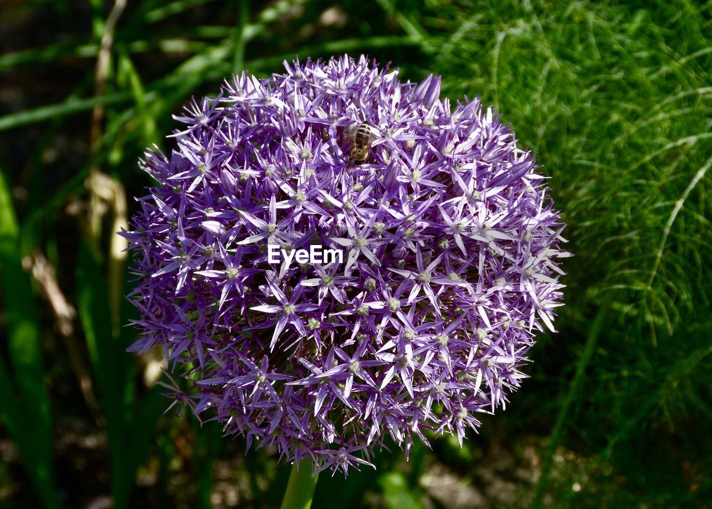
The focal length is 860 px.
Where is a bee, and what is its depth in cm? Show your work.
Location: (361, 144)
Edge pixels: (356, 164), (365, 122)
Span in pixels = sqrt((365 - 356)^2 + (164 - 122)^2) = 43 px
Actual span: about 1.3 cm
Depth = focal length * actual span / span in pixels = 860 * 1.3 / 43 = 26.0 cm
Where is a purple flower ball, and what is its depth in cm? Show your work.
Location: (343, 259)
Edge pixels: (133, 249), (560, 274)
Span in pixels = sqrt((560 - 133)^2 + (274 - 249)^2) = 428 px
Actual span: about 12.3 cm
Depth = focal length * actual span / span in pixels = 860 * 12.3 / 428 = 24.7 cm
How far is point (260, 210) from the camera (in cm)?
23.7
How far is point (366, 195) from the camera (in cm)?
23.6
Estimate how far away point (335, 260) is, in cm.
23.1
